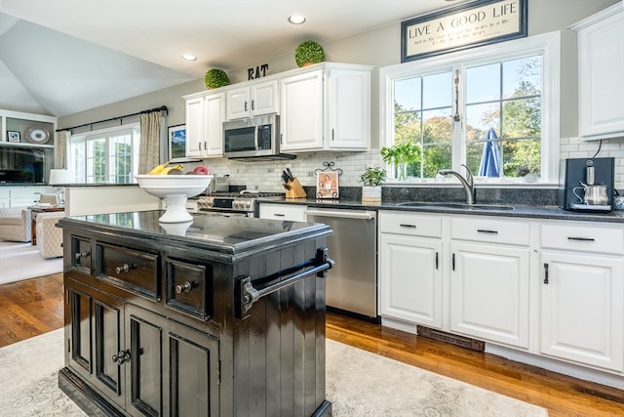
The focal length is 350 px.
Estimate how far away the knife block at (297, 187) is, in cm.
371.1
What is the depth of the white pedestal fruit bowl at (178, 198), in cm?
153.6
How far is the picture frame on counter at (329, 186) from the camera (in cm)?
357.0
